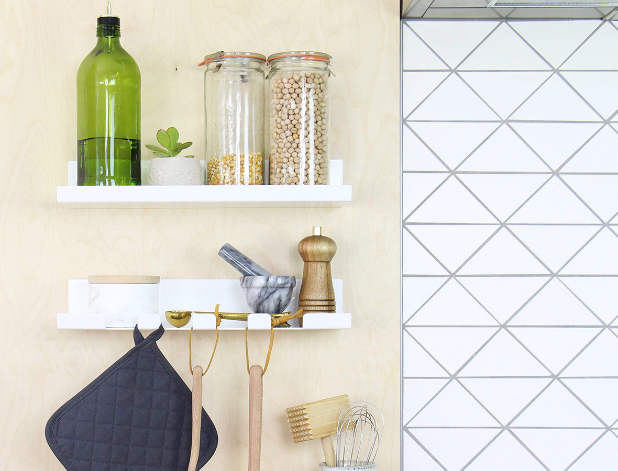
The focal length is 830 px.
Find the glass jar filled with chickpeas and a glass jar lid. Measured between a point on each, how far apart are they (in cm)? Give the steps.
Glass jar filled with chickpeas: pixel (299, 118), depth ~ 149.1 cm
Glass jar lid: pixel (232, 56), depth ~ 151.2 cm
Difference in the image plane ~ 16.9 cm
Depth difference = 151.2 - 149.1 = 2.1 cm
Distance = sqrt(difference in the image plane**2 + depth difference**2) = sqrt(16.9**2 + 2.1**2) = 17.0 cm
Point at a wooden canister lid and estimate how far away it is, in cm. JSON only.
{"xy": [123, 279], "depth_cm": 151.7}
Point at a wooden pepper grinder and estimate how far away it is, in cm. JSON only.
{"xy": [317, 272], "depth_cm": 153.8}
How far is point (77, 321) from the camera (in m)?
1.50
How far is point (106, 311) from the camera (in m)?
1.52
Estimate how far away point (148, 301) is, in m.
1.53
